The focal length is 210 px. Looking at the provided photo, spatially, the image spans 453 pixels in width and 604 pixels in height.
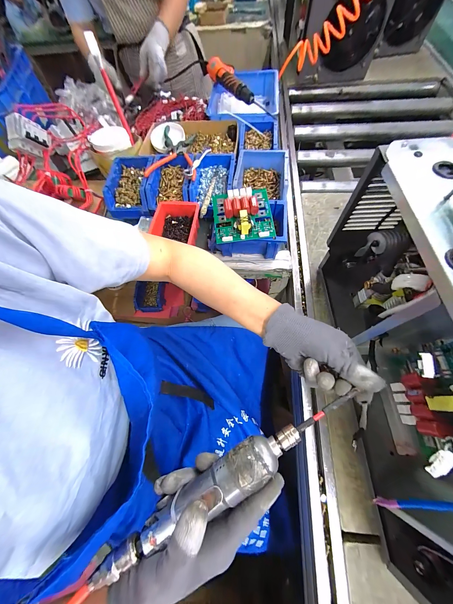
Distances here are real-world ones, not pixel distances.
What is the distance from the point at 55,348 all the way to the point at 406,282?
0.371 meters

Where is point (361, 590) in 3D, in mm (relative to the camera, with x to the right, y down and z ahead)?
(179, 382, 283)

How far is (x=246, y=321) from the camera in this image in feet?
0.975

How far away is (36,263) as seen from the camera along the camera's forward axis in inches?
7.16

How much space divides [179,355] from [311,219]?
1.562 ft

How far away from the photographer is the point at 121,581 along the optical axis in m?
0.203

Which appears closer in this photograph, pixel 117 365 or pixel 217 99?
pixel 117 365

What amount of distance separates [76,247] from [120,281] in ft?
0.203

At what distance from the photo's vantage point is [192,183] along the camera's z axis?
1.607 ft

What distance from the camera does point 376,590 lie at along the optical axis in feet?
0.916

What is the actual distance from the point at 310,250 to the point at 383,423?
0.367 meters

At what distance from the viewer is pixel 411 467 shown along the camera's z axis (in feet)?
1.056

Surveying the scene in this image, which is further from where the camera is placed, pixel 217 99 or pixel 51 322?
pixel 217 99

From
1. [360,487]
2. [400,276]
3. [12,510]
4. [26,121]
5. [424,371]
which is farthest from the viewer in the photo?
[26,121]

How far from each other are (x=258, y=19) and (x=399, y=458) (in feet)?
6.117

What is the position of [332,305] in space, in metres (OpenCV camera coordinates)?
(0.234, 0.008, 0.472)

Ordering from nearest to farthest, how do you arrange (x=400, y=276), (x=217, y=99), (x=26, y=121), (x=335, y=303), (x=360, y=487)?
(x=400, y=276) → (x=360, y=487) → (x=335, y=303) → (x=26, y=121) → (x=217, y=99)

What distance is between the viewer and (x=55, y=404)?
0.170 meters

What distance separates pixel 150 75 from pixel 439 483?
1.219 metres

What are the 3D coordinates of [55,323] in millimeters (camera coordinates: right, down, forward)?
(-137, 17, 172)

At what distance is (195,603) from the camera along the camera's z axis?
2.286 ft

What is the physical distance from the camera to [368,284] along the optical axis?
1.107ft

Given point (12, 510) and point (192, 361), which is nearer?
point (12, 510)
